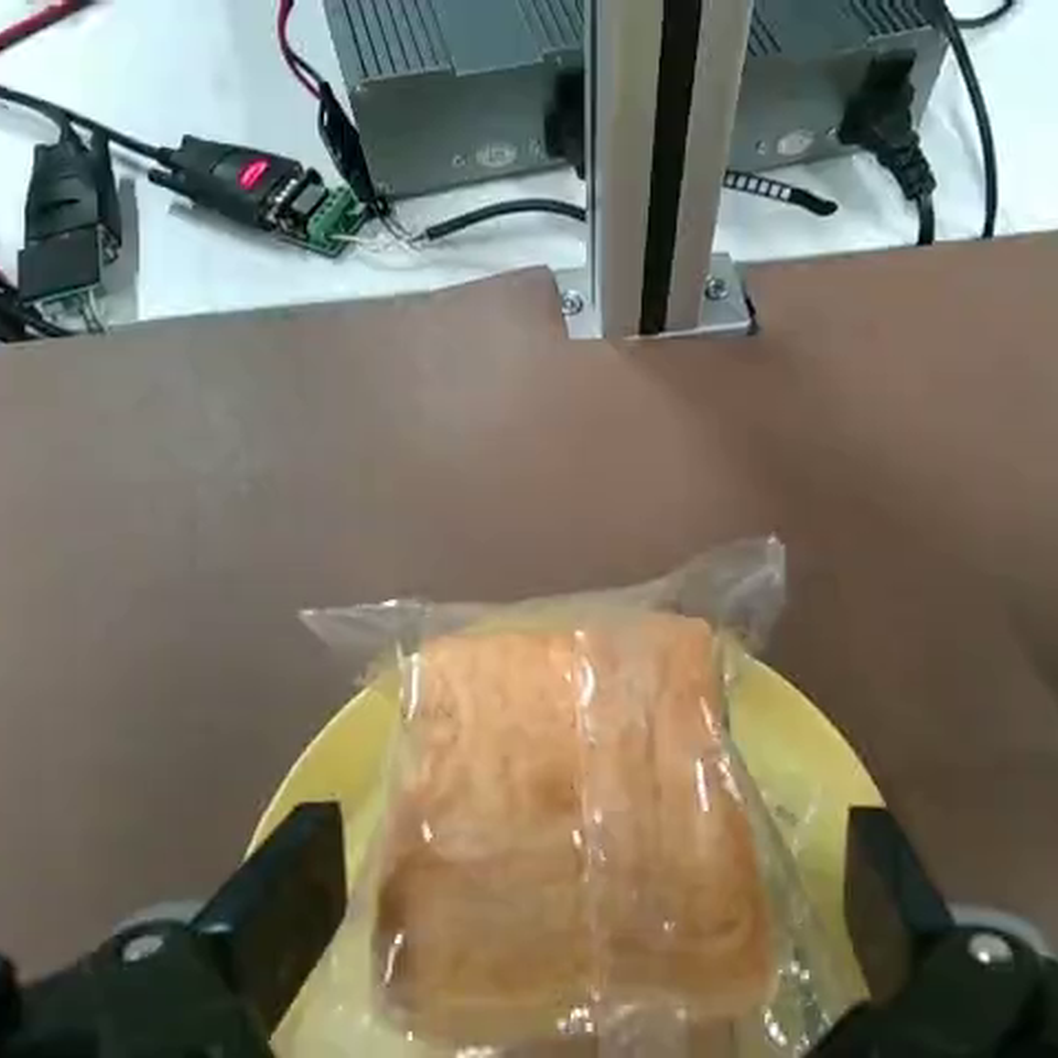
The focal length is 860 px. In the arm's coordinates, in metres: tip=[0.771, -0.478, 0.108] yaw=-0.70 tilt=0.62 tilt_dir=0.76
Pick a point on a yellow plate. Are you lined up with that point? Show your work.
Yellow plate: pixel (810, 776)
Where the gripper would land, going straight down: (598, 833)
Offset right in the picture ≈ 0.062 m
Offset up in the picture ≈ 0.029 m
Picture right, in the arm's axes = (cos(yaw), sin(yaw)) = (cos(-0.70), sin(-0.70)) = (0.765, -0.644)
Picture up, in the arm's axes = (-sin(yaw), cos(yaw)) = (0.644, 0.765)
Move = offset right × picture right + offset up × picture up = 0.062 × (0.765, -0.644) + 0.029 × (0.644, 0.765) = (0.066, -0.018) m
Goal = tip + move = (0.771, -0.478) + (0.066, -0.018) = (0.837, -0.496) m
Distance to move = √(0.066² + (-0.018)²) = 0.068 m
Lined up (within 0.02 m)? 0.068 ≥ 0.02, so no
